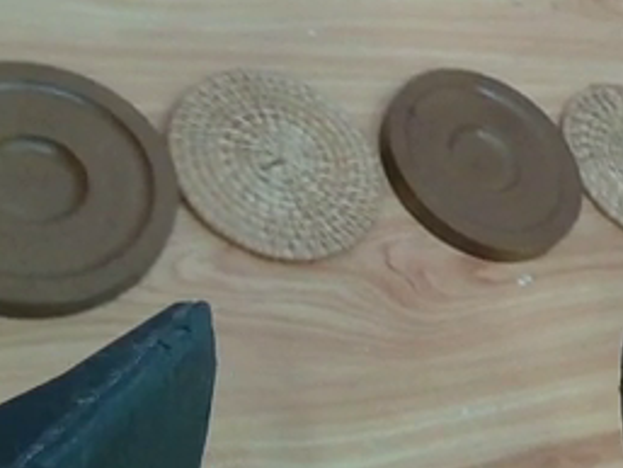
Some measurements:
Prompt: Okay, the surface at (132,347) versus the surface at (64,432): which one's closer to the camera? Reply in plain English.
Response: In the comparison between the surface at (132,347) and the surface at (64,432), the closer to the camera is the surface at (64,432).

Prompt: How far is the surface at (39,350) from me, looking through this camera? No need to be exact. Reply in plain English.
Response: Measured from the camera, the surface at (39,350) is 35cm away.

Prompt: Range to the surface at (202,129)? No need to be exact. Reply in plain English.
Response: In this image, the depth of the surface at (202,129) is roughly 41cm.

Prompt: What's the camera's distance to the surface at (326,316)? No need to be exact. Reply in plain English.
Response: The estimated depth of the surface at (326,316) from the camera is 40cm.

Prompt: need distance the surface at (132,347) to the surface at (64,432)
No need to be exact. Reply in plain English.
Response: Taking depth into account, the surface at (132,347) and the surface at (64,432) are 3cm apart.

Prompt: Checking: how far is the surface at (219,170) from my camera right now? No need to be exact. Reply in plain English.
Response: The estimated depth of the surface at (219,170) from the camera is 41cm.

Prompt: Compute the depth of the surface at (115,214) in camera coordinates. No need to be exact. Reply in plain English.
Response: The distance from the camera to the surface at (115,214) is 37cm.

